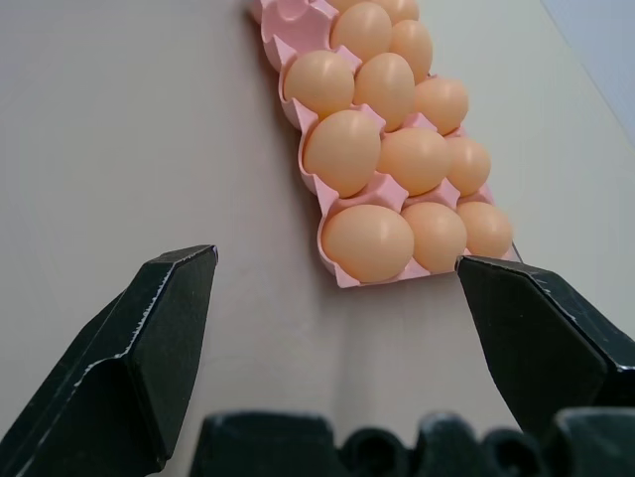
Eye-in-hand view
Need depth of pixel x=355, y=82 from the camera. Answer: 23.6 centimetres
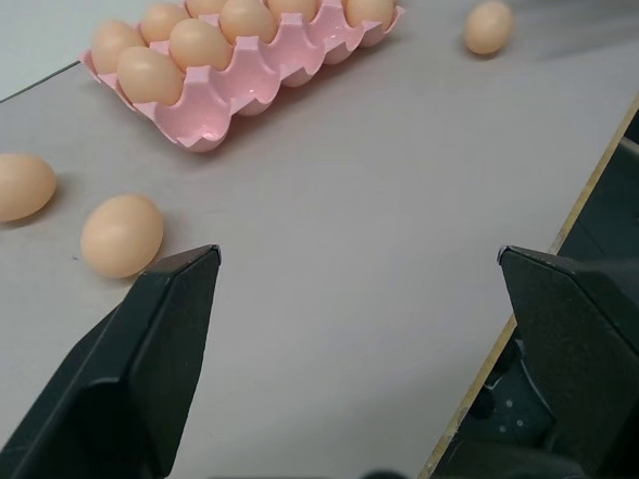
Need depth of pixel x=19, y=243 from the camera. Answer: 25.2 centimetres
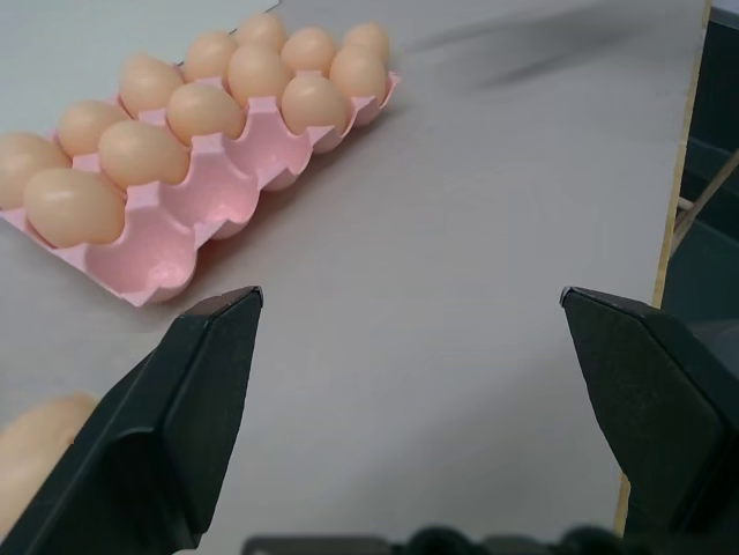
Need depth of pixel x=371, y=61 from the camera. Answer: 29.2 centimetres
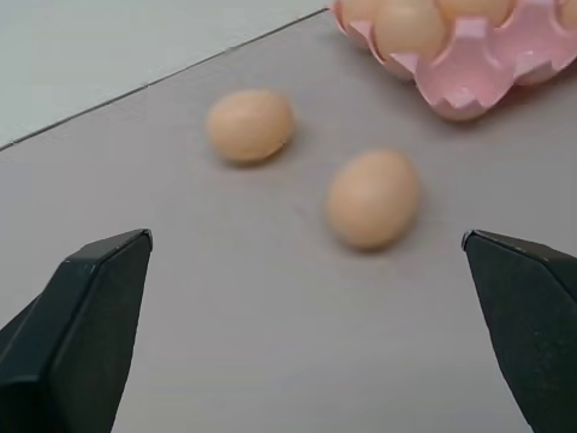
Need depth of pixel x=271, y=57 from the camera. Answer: 33.5 centimetres
